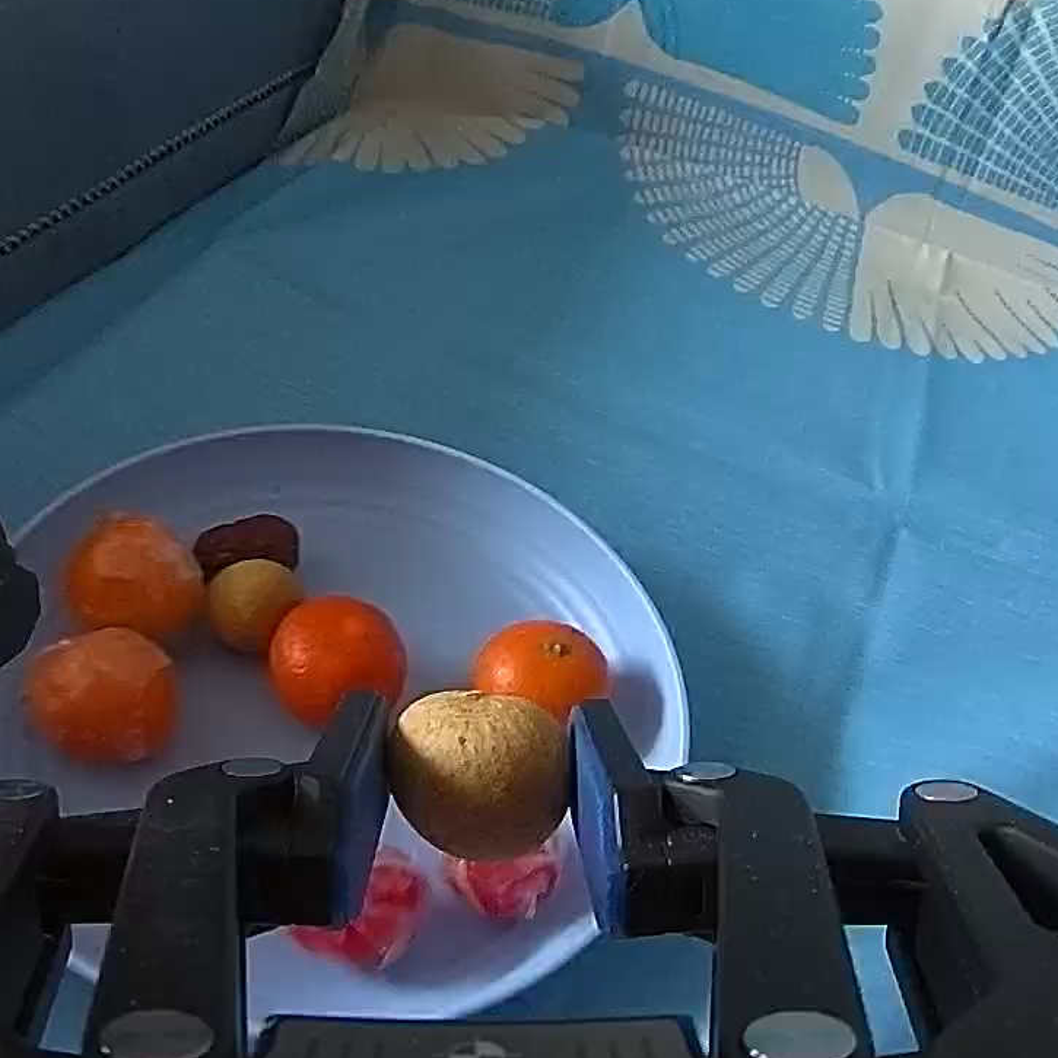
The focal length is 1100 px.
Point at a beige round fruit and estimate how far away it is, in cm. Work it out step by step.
Location: (477, 768)
Edges: (478, 693), (478, 858)
Apparent size = 858 - 693 = 165 px
Physical size: about 2.1 cm
Depth = focal length * physical size / apparent size = 1100 * 2.1 / 165 = 14.0 cm
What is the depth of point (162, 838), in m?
0.08
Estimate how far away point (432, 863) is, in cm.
25.4
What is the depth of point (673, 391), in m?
0.42
